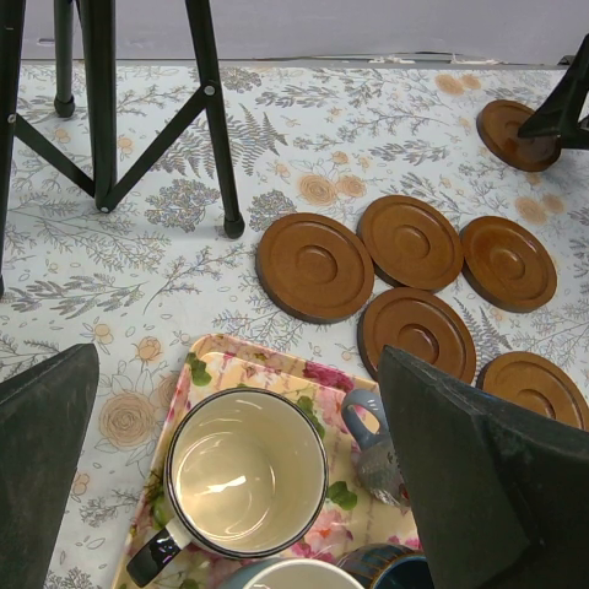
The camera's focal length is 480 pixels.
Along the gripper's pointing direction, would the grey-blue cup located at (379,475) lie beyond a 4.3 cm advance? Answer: no
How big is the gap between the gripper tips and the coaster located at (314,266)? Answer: 29.6 cm
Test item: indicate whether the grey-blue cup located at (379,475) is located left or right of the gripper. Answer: right
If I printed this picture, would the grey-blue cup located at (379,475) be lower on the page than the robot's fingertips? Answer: yes
